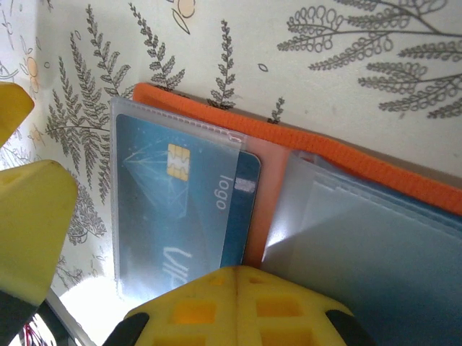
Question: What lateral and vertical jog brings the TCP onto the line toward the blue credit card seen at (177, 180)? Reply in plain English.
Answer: 19 mm to the left and 32 mm up in the tool frame.

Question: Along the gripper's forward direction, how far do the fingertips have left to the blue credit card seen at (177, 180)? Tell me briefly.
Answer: Around 10 mm forward.

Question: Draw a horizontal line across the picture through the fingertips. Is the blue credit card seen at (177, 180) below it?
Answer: No.

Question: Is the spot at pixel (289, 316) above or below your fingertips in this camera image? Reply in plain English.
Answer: In the camera image, the spot at pixel (289, 316) is below the fingertips.

